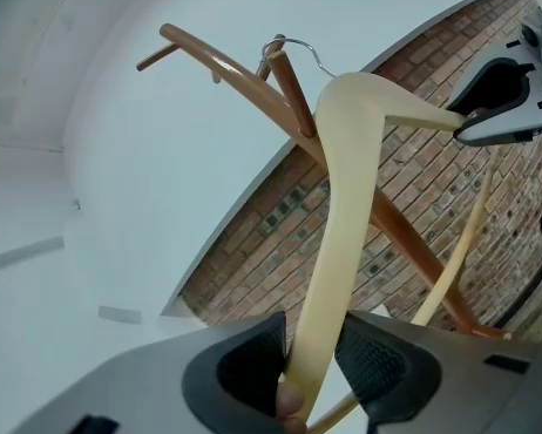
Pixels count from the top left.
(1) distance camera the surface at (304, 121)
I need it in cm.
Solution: It's 17.4cm away.
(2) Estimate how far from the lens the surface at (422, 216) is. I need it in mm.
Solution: Estimated at 486mm.
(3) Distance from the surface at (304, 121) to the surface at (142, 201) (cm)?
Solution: Roughly 77.2cm in a straight line.
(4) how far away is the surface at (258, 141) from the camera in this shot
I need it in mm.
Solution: Depth: 508mm.
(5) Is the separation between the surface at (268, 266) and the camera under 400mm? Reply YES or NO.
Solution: NO
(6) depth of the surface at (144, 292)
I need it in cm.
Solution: Its depth is about 79.5cm.
